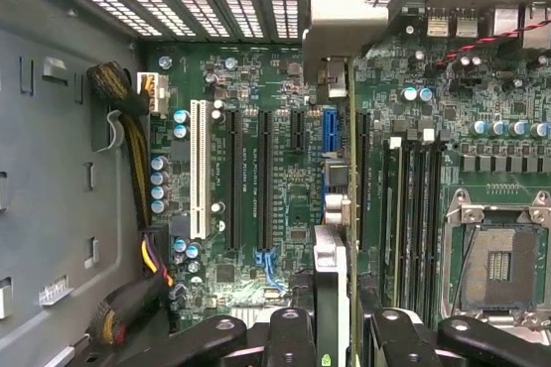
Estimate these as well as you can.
In the image, should the green motherboard at (252, 74) move up or down to reach the square CPU socket? Answer in JSON.
=> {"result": "down"}
With the green motherboard at (252, 74) as the reference, is the square CPU socket to its left or right in the image? Answer in JSON.
=> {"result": "right"}
To reach the square CPU socket, which way would the gpu need to slide across the image, right or left? Answer in JSON.
=> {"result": "right"}
What depth direction, closer to the camera or farther from it, takes the green motherboard at (252, 74) to the gpu? Answer in JSON.
=> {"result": "closer"}
